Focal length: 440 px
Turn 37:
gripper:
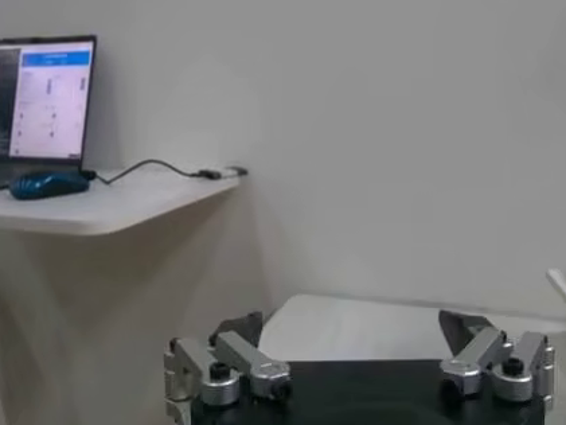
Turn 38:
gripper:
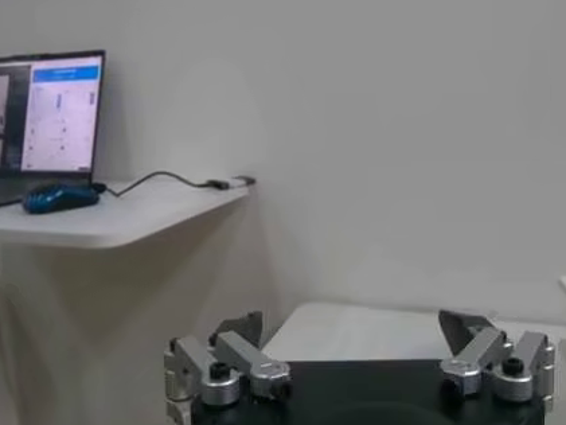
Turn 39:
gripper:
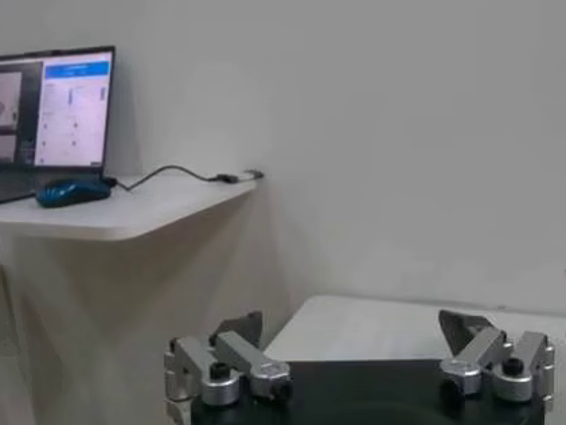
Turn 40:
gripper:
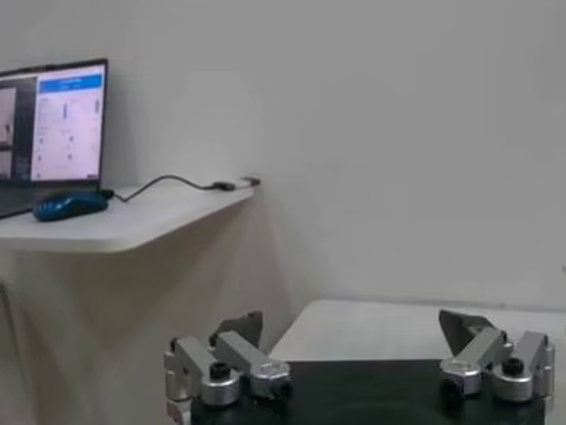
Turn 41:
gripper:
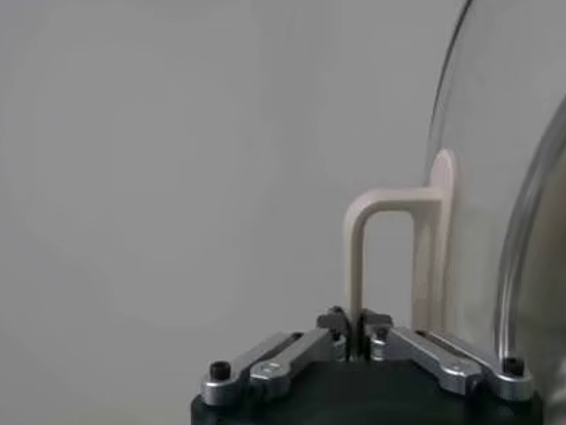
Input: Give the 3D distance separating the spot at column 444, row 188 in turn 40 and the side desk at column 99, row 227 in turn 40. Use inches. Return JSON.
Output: {"estimate_in": 19.5}
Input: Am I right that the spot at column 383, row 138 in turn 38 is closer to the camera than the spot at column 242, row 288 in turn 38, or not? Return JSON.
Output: {"estimate": true}
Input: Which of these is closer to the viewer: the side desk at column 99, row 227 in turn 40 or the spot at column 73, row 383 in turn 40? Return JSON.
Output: {"estimate": "side desk at column 99, row 227 in turn 40"}
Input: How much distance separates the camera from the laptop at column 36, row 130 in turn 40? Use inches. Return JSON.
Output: {"estimate_in": 35.9}
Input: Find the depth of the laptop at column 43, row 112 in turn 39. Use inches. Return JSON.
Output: {"estimate_in": 35.8}
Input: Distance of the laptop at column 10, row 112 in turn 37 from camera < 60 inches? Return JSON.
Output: {"estimate": true}
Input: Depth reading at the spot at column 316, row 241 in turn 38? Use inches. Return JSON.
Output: {"estimate_in": 30.6}
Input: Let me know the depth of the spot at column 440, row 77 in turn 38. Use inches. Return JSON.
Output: {"estimate_in": 25.4}
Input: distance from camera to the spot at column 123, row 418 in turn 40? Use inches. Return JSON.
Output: {"estimate_in": 42.0}
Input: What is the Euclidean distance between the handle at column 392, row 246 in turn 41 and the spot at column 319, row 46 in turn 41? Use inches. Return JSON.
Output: {"estimate_in": 10.1}
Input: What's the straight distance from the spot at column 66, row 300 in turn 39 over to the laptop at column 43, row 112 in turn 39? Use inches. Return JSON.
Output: {"estimate_in": 16.8}
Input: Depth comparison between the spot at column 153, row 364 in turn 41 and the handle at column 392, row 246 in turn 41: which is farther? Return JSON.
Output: {"estimate": "spot at column 153, row 364 in turn 41"}
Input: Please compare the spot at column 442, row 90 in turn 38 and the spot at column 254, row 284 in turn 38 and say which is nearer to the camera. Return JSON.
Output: {"estimate": "spot at column 442, row 90 in turn 38"}
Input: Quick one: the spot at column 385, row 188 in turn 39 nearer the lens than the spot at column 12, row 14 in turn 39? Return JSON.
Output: {"estimate": true}
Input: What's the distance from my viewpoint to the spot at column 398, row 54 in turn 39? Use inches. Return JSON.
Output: {"estimate_in": 26.2}
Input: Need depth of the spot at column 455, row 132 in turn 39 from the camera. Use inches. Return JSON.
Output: {"estimate_in": 25.7}
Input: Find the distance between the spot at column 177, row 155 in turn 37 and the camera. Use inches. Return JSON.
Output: {"estimate_in": 33.3}
